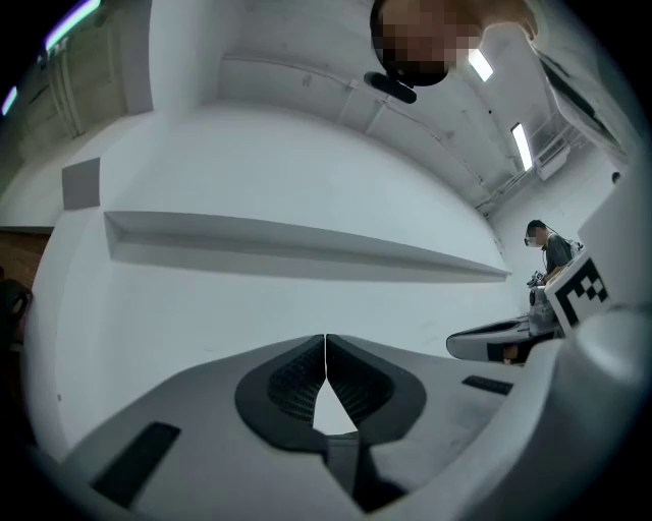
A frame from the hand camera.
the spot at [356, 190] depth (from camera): 83 cm
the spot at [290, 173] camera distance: 70 cm
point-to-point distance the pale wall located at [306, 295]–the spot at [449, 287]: 118 cm
